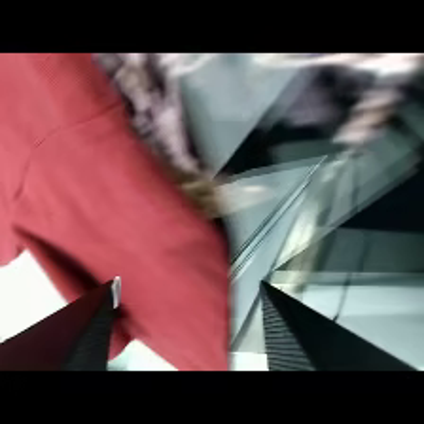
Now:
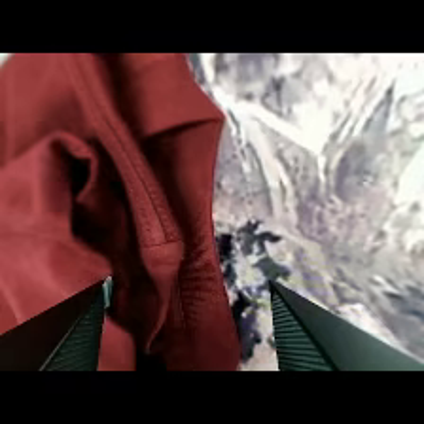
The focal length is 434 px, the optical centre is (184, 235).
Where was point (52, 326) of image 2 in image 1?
on the gripper
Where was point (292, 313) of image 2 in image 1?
on the gripper
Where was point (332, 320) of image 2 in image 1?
on the gripper
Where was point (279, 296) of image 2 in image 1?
on the gripper
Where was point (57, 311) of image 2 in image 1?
on the gripper
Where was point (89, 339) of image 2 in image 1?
on the gripper
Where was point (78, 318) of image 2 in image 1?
on the gripper
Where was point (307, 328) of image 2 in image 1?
on the gripper
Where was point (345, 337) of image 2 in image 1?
on the gripper
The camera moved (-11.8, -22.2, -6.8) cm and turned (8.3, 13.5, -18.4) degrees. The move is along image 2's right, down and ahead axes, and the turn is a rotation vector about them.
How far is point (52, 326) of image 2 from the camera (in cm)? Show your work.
Same point in image 1: it moves with the camera, so can't triangulate
Depth by eye ≈ 14.5 cm
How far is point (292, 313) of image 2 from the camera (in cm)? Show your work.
Same point in image 1: it moves with the camera, so can't triangulate
Depth by eye ≈ 16.4 cm
